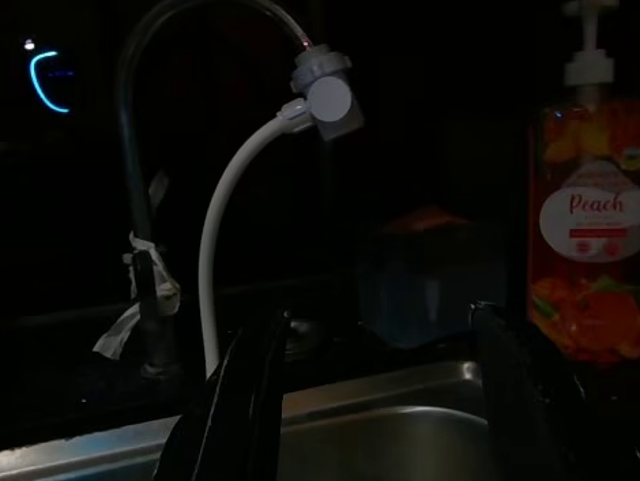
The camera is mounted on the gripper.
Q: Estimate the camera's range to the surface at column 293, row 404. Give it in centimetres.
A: About 47.3 centimetres.
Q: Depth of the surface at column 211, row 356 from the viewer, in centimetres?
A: Around 44.8 centimetres.
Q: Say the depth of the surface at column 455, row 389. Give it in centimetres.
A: Estimated at 49.4 centimetres.
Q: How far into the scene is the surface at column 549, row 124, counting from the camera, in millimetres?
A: Roughly 422 millimetres from the viewpoint.
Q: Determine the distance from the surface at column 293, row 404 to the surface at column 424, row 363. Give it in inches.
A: About 5.1 inches, straight-line.
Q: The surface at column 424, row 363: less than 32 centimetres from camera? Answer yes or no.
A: no
